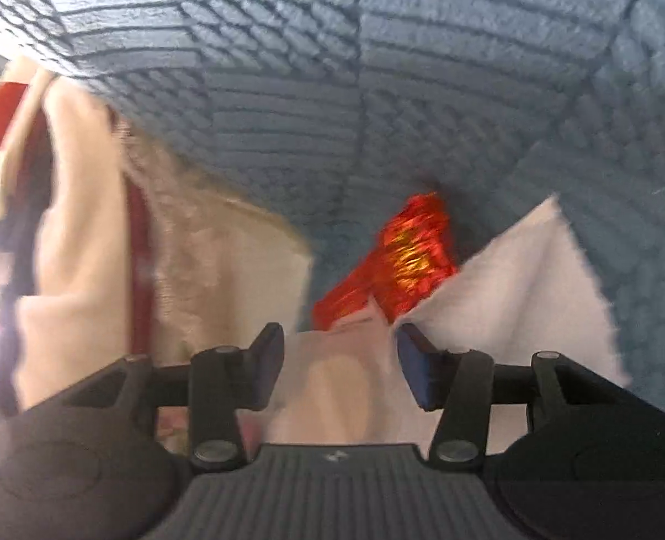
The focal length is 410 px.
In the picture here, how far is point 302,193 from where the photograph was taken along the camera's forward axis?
0.212m

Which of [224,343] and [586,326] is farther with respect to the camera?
[224,343]

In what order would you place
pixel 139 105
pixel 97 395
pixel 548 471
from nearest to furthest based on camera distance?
pixel 548 471
pixel 97 395
pixel 139 105

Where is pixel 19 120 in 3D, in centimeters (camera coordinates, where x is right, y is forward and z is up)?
(-22.3, 21.2, 9.9)

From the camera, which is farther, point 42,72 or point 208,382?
point 42,72

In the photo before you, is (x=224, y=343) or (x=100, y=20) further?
(x=224, y=343)

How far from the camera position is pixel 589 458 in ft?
0.160

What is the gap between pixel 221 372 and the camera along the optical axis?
85 millimetres

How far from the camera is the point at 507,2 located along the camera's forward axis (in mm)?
76

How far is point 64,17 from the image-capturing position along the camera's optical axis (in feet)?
0.391

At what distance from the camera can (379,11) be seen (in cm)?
9.5

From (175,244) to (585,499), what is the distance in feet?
0.663

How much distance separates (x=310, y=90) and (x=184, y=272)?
11.6cm

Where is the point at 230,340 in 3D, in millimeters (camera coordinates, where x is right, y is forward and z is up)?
(-57, 225, -41)

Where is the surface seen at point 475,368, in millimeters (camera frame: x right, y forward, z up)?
(32, 87, -23)

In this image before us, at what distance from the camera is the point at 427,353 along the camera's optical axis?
106mm

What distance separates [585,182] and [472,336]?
0.217 ft

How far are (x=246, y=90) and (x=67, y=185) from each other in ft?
0.366

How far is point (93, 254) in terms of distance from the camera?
180mm

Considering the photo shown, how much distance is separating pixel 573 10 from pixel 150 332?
220 mm

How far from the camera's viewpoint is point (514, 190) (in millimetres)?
139

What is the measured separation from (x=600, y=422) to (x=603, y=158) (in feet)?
0.297

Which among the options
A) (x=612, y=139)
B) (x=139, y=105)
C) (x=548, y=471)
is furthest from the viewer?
(x=139, y=105)
